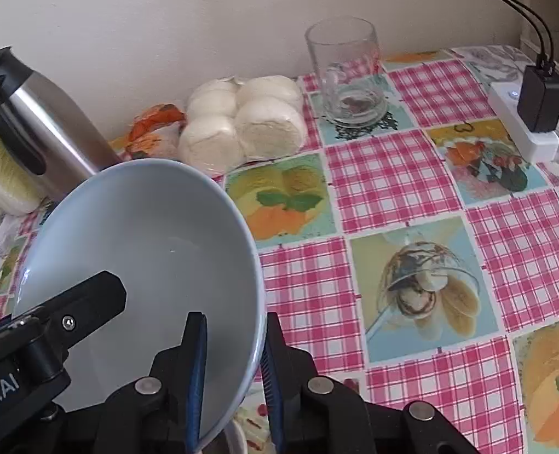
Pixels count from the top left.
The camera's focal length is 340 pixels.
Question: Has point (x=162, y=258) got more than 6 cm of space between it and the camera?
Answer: yes

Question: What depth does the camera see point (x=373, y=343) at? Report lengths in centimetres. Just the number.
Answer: 25.1

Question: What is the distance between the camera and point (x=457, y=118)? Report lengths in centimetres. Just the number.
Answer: 36.2

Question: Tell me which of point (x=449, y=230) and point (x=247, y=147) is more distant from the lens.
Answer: point (x=247, y=147)

